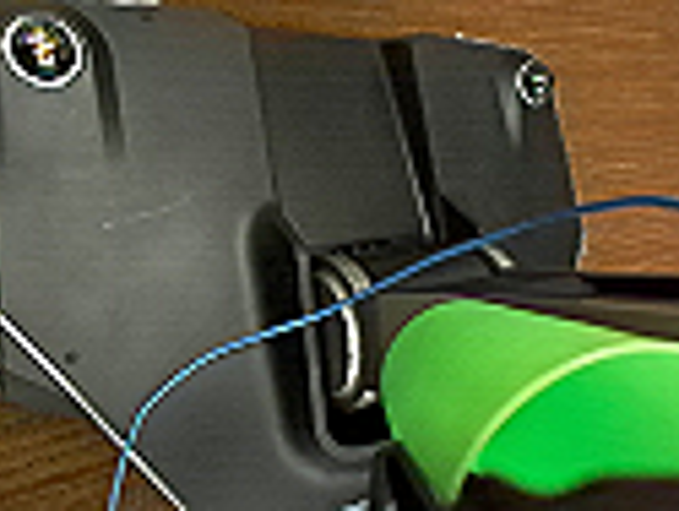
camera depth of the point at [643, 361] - 14.4 centimetres
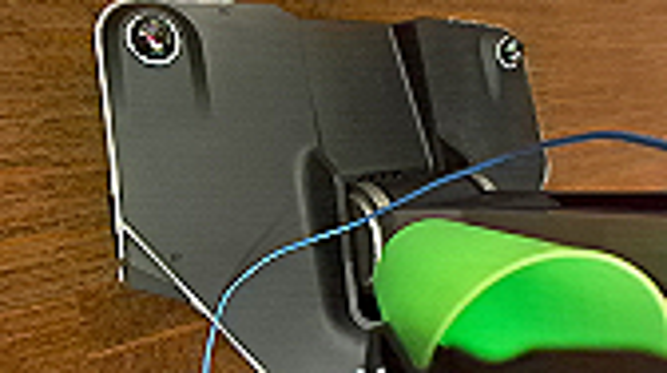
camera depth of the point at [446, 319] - 10.8 centimetres
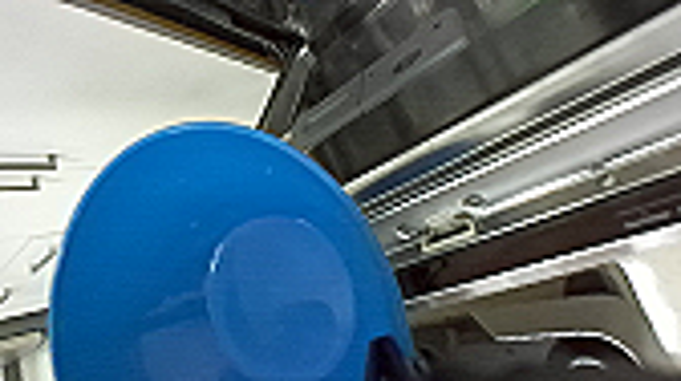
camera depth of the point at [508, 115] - 19.9 centimetres
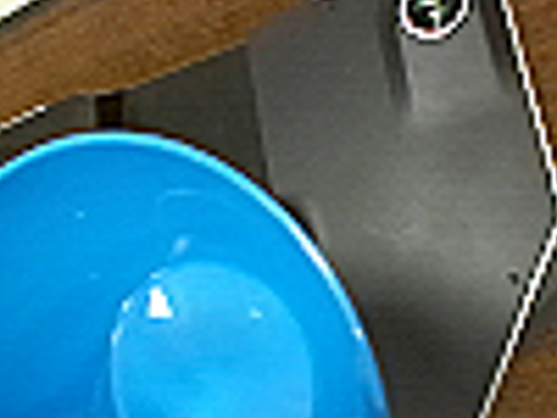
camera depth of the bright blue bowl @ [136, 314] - 20.2 centimetres
